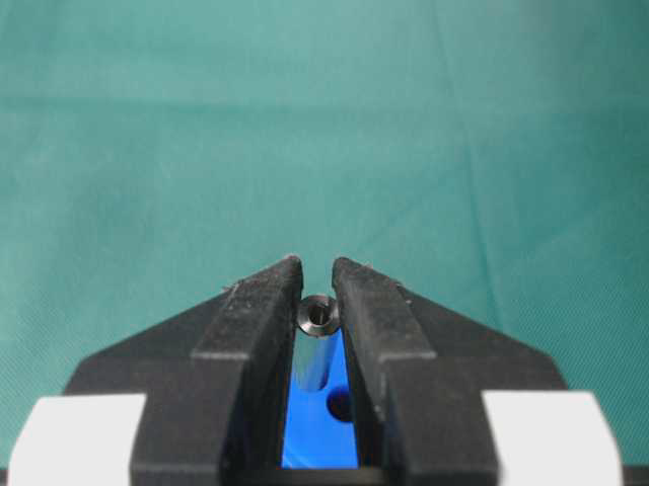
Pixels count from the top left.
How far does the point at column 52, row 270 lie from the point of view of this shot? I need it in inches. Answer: Depth: 11.3 in.
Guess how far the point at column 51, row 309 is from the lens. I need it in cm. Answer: I'd estimate 27.8 cm.
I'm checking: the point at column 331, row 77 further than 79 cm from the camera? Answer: No
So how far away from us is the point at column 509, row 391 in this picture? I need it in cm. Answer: 7.6 cm or so.
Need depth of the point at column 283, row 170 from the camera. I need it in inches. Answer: That's 12.9 in.
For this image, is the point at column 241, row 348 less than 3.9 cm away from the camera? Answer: No
